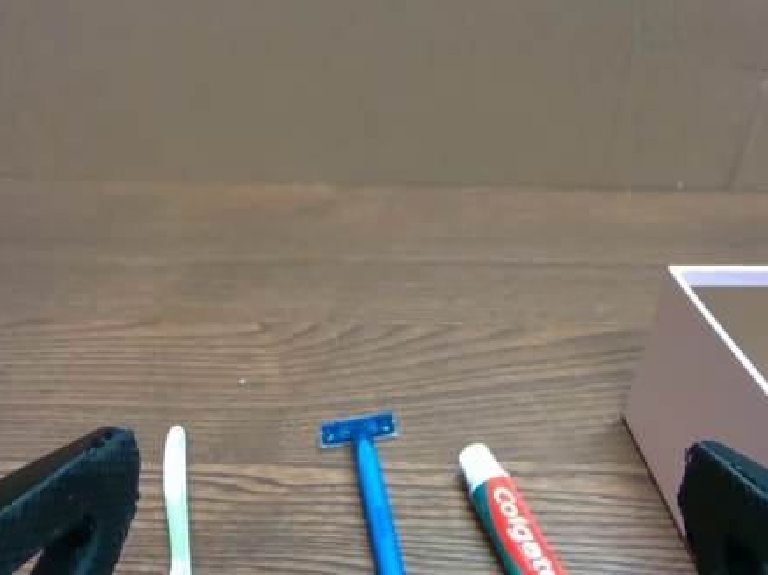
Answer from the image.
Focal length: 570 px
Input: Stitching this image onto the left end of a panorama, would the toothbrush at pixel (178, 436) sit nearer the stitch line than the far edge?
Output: No.
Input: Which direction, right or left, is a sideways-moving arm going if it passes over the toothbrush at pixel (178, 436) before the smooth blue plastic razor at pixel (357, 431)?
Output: Right.
